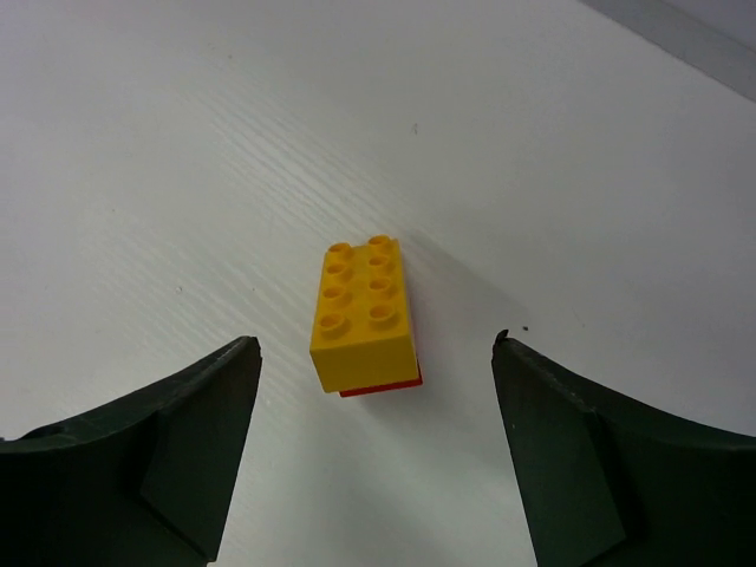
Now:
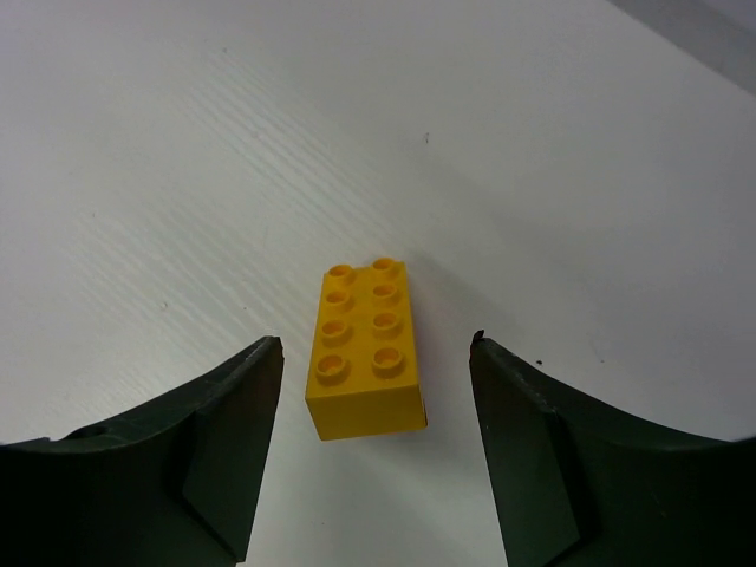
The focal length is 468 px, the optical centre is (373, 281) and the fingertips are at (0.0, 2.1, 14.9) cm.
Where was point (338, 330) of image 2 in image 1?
[338, 294]
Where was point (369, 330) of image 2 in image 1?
[365, 293]
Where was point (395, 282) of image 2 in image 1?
[389, 255]
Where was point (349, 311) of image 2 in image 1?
[347, 281]
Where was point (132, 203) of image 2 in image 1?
[147, 197]
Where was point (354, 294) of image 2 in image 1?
[353, 267]
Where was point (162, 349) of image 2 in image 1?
[178, 329]
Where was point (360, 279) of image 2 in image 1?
[358, 254]
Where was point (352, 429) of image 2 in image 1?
[351, 378]
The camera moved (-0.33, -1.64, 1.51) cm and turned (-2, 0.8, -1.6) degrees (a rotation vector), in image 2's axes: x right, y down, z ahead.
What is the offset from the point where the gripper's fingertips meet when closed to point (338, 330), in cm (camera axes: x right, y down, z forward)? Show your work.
Match in image 1: (338, 294)
Lens distortion: small
Corrected for the turn = (338, 294) rotated by (2, -0.8, 1.6) degrees = (331, 277)
Shift in y = 277 − 330 = -53 px
Pixels from centre = 277 − 281 = -4 px
Depth = (focal length × move down − pixels from centre × move ahead) ÷ shift = (468 × (-1.64) − (-4) × 1.51) ÷ (-53) = (-767.52 − (-6.04)) ÷ (-53) = -761.48 ÷ (-53) = 14.4 cm
Right of the camera = (x − centre x) × depth ÷ focal length = (338 − 373) × 14.4 ÷ 468 = -1.1 cm
Down from the camera = (y − centre y) × depth ÷ focal length = (330 − 281) × 14.4 ÷ 468 = 1.5 cm
Offset = (right, down, depth) − fingertips = (-1.1, 1.5, 14.4) − (0.0, 2.1, 14.9) = (-1.1, -0.6, -0.5) cm
If I closed now, would that point be between the fingertips? yes
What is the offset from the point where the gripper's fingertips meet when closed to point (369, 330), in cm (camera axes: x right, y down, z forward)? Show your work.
Match in image 1: (365, 293)
Lens distortion: small
Corrected for the turn = (365, 293) rotated by (2, -0.8, 1.6) degrees = (358, 276)
Shift in y = 276 − 330 = -54 px
Pixels from centre = 276 − 281 = -5 px
Depth = (focal length × move down − pixels from centre × move ahead) ÷ shift = (468 × (-1.64) − (-5) × 1.51) ÷ (-54) = (-767.52 − (-7.55)) ÷ (-54) = -759.97 ÷ (-54) = 14.1 cm
Right of the camera = (x − centre x) × depth ÷ focal length = (369 − 373) × 14.1 ÷ 468 = -0.1 cm
Down from the camera = (y − centre y) × depth ÷ focal length = (330 − 281) × 14.1 ÷ 468 = 1.5 cm
Offset = (right, down, depth) − fingertips = (-0.1, 1.5, 14.1) − (0.0, 2.1, 14.9) = (-0.1, -0.6, -0.8) cm
If I closed now, would that point be between the fingertips? maybe
